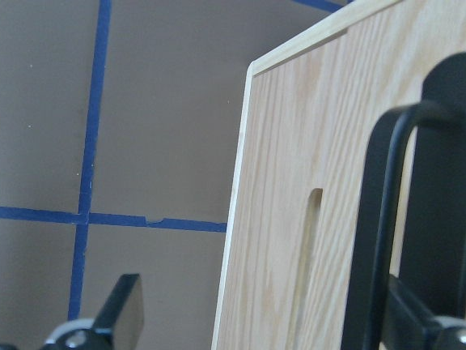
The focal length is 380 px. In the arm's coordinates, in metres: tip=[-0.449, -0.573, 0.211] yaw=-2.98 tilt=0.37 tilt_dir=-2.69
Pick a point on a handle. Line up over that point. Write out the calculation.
Handle: at (374, 244)
Spot straight below the gripper: (168, 215)
Error right in the picture ≈ 0.029 m
Error up in the picture ≈ 0.023 m (measured parallel to the ground, though from here the point appears below the landing spot)
Picture right, in the arm's axes = (cos(yaw), sin(yaw)) = (cos(-2.98), sin(-2.98)) = (-0.987, -0.161)
Picture up, in the arm's axes = (-sin(yaw), cos(yaw)) = (0.161, -0.987)
Move = error right · picture right + error up · picture up = 0.029 · (-0.987, -0.161) + 0.023 · (0.161, -0.987) = (-0.025, -0.027) m
Target = tip + move = (-0.449, -0.573) + (-0.025, -0.027) = (-0.474, -0.600) m
Length of the move = √((-0.025)² + (-0.027)²) = 0.037 m
Lined up before the move (within 0.02 m)? 0.037 ≥ 0.02, so no
